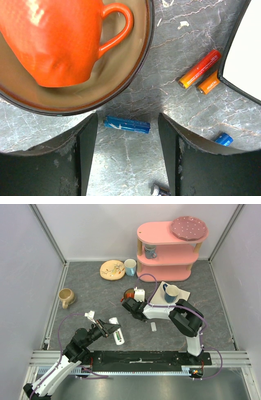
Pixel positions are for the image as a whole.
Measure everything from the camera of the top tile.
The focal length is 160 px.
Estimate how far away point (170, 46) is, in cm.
14.9
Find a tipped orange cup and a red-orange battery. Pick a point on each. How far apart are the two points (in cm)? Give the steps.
Tipped orange cup: at (57, 40), depth: about 8.8 cm
Red-orange battery: at (200, 68), depth: about 14.0 cm
Gap across the image: about 10.2 cm
Depth gap = 14.0 - 8.8 = 5.2 cm
Total distance = sqrt(gap across the image^2 + depth gap^2) = sqrt(10.2^2 + 5.2^2) = 11.4 cm
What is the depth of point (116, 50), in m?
0.117
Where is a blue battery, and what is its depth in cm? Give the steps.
Position in the image: (126, 124)
Edge pixels: (103, 120), (150, 128)
Size in the image = sqrt((150 - 103)^2 + (128 - 120)^2) = 48 px
Actual size: about 4.4 cm
Depth = focal length * actual size / size in the image = 160 * 4.4 / 48 = 14.7 cm
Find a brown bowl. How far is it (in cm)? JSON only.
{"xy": [118, 73], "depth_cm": 10.4}
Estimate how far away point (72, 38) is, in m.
0.090
